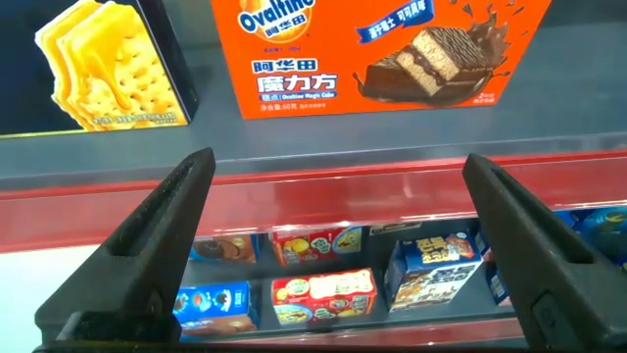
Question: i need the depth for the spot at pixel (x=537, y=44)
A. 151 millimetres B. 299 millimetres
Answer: B

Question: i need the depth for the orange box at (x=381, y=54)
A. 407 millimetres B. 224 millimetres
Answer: B

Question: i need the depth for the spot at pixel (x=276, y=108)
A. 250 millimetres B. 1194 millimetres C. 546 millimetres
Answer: A

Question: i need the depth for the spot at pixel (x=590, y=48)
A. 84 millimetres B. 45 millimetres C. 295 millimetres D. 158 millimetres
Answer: C

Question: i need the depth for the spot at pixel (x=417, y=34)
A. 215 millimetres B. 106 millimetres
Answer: A

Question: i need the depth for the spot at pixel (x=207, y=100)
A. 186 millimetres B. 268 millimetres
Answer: B

